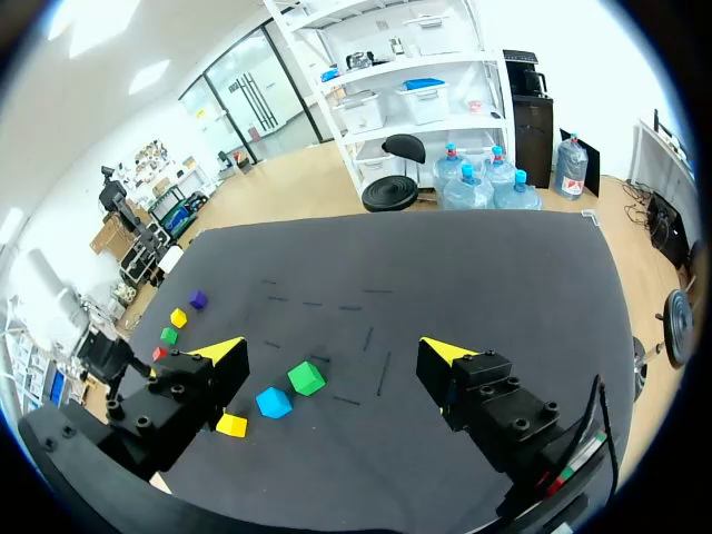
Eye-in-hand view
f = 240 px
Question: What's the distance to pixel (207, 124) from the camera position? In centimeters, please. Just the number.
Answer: 347.9

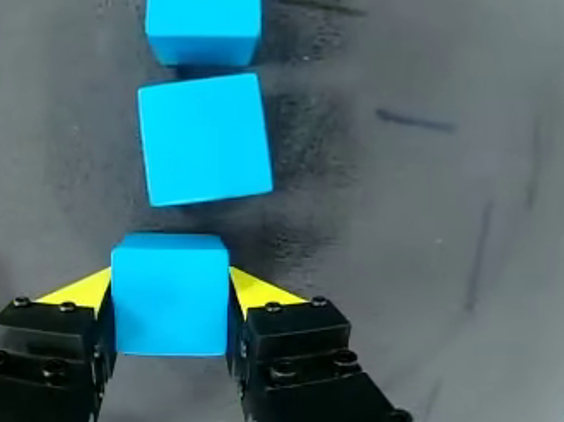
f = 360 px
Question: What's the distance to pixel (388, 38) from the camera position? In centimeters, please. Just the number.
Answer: 11.9

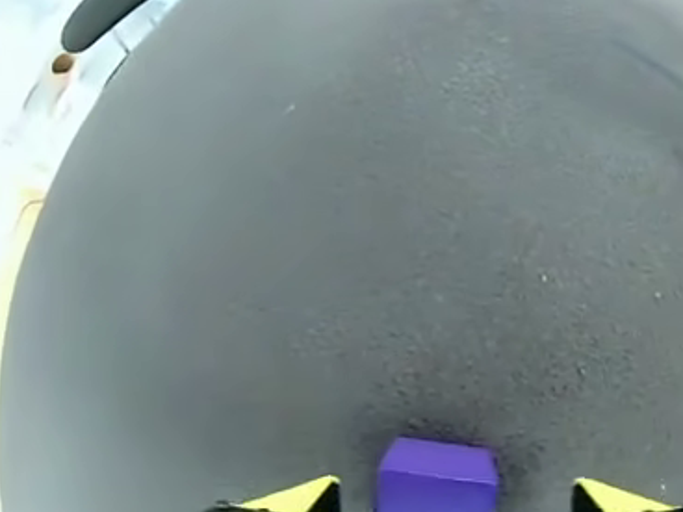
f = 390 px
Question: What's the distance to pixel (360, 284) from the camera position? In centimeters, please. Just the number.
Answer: 12.5

